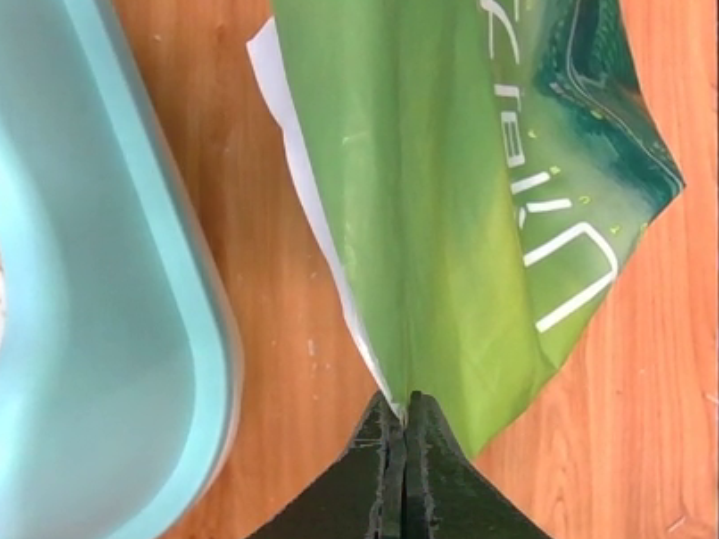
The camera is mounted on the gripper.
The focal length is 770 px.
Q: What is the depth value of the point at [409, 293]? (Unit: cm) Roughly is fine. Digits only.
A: 16
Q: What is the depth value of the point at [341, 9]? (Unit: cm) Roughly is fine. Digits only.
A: 14
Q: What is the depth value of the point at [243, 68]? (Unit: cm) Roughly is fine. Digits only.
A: 43
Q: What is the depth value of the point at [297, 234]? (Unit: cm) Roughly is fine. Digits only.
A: 42
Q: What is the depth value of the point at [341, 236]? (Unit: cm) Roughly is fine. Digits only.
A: 14
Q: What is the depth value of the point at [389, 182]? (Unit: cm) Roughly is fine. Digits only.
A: 14
